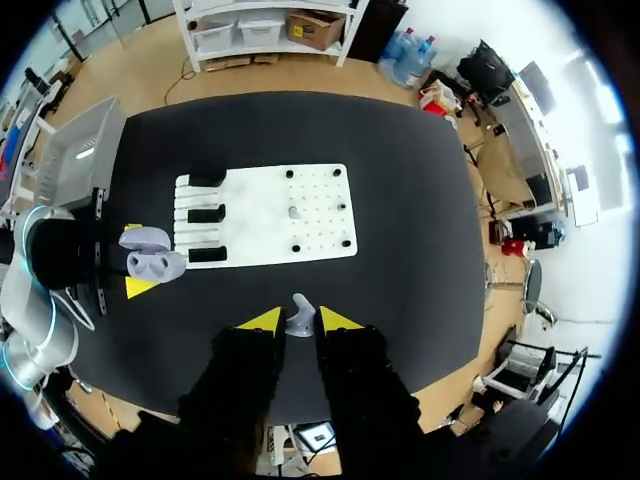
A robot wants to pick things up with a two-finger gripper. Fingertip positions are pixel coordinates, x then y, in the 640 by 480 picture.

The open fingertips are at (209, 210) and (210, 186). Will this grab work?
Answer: No

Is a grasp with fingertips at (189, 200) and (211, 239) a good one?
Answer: Yes

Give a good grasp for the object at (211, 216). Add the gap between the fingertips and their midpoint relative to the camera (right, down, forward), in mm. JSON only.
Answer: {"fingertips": [[210, 204], [210, 230]], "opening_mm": 41, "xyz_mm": [-151, -24, 303]}

